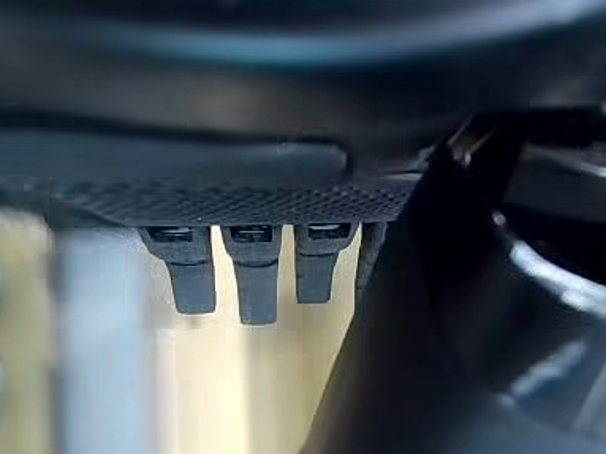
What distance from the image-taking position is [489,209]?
5.3cm

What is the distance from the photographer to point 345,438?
6.9cm

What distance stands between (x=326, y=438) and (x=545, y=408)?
36mm

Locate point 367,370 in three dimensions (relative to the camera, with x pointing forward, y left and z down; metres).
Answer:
(0.065, -0.009, 0.020)

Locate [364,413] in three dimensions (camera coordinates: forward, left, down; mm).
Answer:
(65, -9, 26)

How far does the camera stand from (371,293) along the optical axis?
0.228 feet

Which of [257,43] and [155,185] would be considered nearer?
[257,43]

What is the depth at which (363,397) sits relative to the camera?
0.066m

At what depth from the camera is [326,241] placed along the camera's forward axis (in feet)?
0.426

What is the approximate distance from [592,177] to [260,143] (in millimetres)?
38

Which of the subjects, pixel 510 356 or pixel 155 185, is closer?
pixel 510 356

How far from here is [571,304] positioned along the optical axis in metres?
0.048

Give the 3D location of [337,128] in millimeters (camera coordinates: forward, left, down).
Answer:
(57, -4, -11)

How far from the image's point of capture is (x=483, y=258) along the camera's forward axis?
53 millimetres

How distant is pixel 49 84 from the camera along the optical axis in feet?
0.175

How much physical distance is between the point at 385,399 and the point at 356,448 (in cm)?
1.1

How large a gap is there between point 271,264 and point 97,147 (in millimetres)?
89

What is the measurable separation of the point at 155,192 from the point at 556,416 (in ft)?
0.201

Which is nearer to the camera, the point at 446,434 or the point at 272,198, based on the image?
the point at 446,434

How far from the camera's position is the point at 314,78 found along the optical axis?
0.170ft

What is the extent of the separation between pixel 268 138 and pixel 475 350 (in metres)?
0.034
